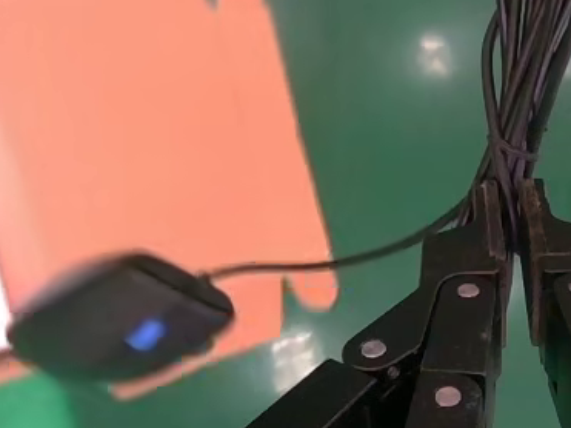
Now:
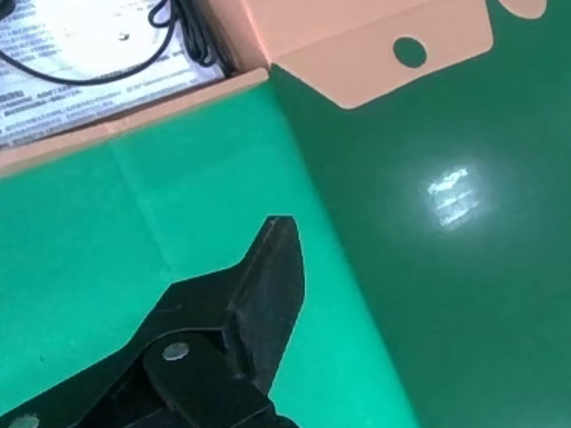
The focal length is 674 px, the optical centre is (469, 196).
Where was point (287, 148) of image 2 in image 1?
[60, 414]
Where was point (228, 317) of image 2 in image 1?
on the gripper
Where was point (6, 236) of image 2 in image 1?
out of view
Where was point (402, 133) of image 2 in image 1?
[185, 397]
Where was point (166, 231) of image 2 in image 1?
out of view
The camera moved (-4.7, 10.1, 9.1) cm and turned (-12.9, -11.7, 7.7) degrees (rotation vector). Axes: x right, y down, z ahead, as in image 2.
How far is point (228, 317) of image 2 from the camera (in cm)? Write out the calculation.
Match in image 1: it moves with the camera, so can't triangulate
Depth by eye ≈ 11.0 cm
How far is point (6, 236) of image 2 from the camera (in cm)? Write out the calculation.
Match in image 1: out of view, so can't triangulate
Depth by eye ≈ 34.4 cm
